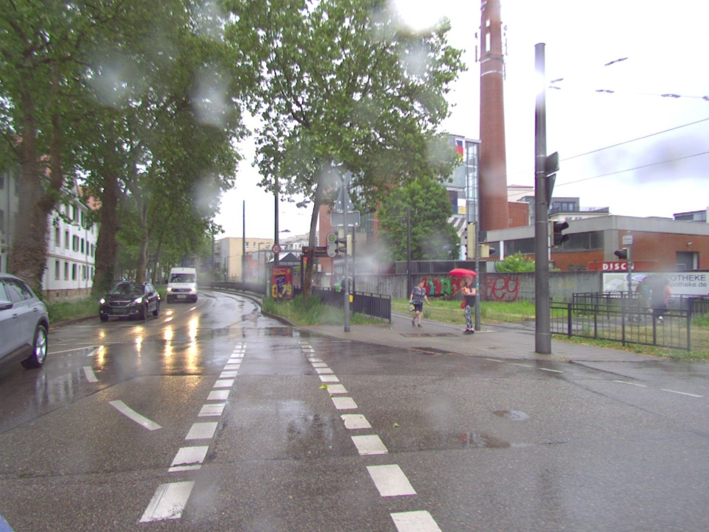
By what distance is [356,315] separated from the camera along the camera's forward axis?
16.9 m

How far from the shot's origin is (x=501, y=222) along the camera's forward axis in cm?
5727

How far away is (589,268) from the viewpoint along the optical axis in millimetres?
28390

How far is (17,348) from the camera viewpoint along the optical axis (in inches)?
269

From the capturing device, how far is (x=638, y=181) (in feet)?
60.5

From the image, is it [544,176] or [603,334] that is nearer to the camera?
[544,176]

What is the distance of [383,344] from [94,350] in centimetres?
671

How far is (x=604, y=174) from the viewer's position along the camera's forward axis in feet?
62.4

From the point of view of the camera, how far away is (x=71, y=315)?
18054 mm

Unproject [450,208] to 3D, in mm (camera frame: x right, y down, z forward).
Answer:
(10247, -5991, 50112)

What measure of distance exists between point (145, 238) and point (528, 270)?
24.9 metres

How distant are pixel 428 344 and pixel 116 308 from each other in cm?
1310

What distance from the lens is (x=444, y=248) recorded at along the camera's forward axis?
5271 centimetres

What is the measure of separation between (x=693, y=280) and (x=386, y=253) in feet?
102

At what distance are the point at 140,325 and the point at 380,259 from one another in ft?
117

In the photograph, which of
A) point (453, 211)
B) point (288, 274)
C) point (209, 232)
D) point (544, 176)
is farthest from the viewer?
point (453, 211)

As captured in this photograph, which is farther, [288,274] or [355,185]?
[288,274]

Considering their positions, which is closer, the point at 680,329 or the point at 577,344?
the point at 577,344

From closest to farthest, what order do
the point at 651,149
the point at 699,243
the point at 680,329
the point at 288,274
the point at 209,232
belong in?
the point at 680,329, the point at 651,149, the point at 288,274, the point at 699,243, the point at 209,232

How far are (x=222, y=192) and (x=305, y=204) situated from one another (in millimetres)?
15696

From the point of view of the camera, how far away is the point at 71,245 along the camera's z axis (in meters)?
46.1

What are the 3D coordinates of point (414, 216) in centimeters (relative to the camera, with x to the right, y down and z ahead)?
(627, -504, 4921)

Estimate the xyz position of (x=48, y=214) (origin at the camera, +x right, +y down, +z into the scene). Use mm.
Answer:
(-11612, -1918, 17149)
